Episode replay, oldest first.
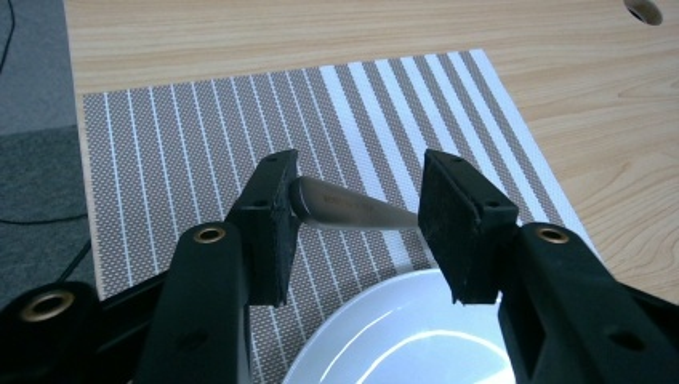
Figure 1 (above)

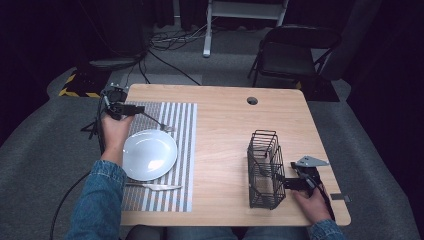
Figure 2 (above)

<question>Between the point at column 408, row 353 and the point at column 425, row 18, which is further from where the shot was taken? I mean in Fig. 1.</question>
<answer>the point at column 425, row 18</answer>
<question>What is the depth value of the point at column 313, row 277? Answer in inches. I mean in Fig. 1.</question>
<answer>7.8 inches</answer>
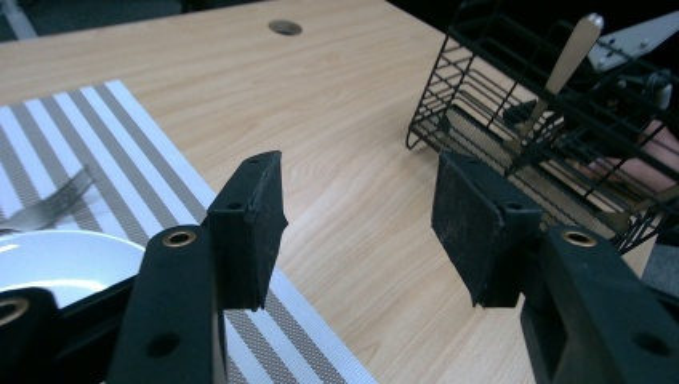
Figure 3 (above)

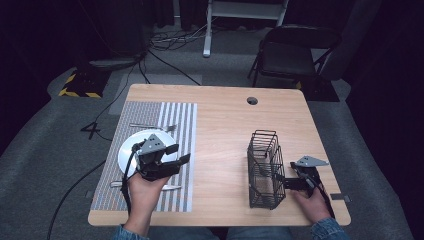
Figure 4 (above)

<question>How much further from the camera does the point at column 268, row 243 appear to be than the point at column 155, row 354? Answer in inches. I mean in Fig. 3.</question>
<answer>1.6 inches</answer>
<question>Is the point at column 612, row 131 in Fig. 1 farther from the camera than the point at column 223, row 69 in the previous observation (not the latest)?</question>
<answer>no</answer>
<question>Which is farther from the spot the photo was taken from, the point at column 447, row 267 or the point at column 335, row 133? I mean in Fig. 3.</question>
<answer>the point at column 335, row 133</answer>
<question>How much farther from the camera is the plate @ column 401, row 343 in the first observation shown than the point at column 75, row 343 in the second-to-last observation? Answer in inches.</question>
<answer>5.1 inches</answer>
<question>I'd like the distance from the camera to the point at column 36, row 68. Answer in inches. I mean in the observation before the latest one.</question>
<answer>13.8 inches</answer>
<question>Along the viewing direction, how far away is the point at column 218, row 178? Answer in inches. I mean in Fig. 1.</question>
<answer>8.3 inches</answer>
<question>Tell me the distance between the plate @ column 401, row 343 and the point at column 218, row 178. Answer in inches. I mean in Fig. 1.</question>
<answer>5.6 inches</answer>
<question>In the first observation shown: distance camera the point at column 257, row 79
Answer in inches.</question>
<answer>9.5 inches</answer>
